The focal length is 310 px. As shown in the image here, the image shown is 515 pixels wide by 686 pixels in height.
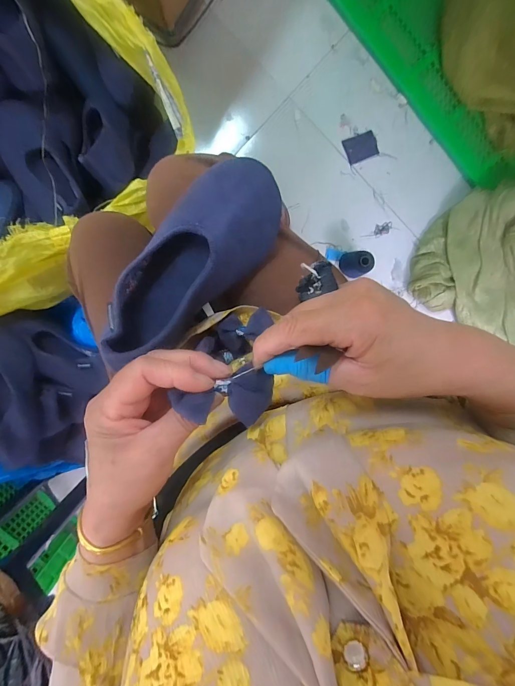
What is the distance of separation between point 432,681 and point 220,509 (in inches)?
4.47

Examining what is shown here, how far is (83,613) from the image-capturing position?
0.218 meters

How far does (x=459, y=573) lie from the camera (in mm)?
144

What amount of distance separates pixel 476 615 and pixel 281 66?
3.335 feet

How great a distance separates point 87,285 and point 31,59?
0.465 metres

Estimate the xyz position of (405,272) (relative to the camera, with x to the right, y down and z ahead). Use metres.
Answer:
(0.390, -0.187, 0.817)

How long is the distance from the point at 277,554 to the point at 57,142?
2.409ft

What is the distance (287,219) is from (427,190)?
0.370 meters

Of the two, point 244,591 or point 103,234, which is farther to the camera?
point 103,234

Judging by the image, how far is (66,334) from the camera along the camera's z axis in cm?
62.3

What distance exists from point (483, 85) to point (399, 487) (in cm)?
95.5

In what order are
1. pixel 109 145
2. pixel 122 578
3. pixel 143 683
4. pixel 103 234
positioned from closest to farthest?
pixel 143 683
pixel 122 578
pixel 103 234
pixel 109 145

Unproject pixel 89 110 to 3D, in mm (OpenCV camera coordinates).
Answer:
(-316, -438, 584)

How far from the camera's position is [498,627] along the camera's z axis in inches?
5.21

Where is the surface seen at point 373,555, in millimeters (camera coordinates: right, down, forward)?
(55, 101, 148)

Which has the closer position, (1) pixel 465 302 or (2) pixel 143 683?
(2) pixel 143 683

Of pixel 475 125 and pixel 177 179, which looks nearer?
pixel 177 179

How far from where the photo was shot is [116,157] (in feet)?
1.786

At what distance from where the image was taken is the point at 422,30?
2.382ft

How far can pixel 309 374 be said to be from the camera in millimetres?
202

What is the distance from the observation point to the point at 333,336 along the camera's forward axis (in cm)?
17.8

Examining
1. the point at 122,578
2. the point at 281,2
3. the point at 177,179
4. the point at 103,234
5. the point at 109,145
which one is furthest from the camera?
the point at 281,2

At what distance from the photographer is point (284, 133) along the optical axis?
2.592 ft
